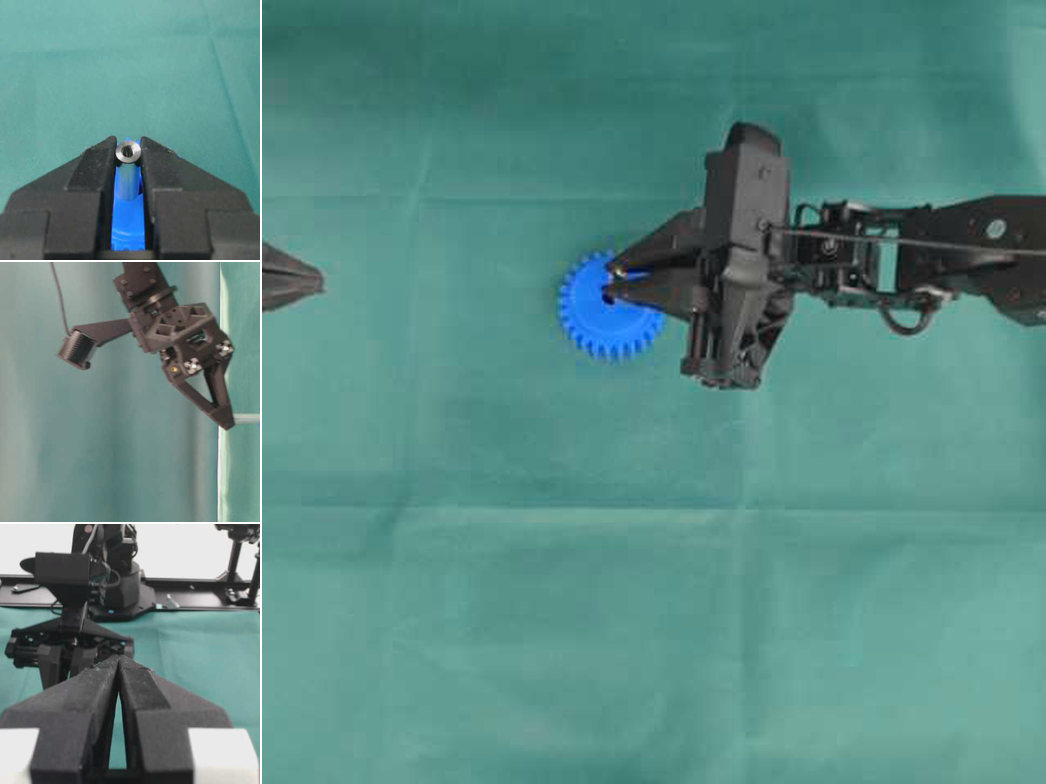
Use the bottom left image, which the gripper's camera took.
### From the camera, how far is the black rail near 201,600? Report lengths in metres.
0.771 metres

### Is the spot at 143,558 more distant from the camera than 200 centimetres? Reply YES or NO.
NO

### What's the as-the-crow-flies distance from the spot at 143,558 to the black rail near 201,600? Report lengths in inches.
9.3 inches

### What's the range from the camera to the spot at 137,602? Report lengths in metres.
0.716 metres

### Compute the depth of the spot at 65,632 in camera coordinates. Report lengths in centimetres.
35.1 centimetres

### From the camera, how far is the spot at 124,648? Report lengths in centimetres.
36.0 centimetres

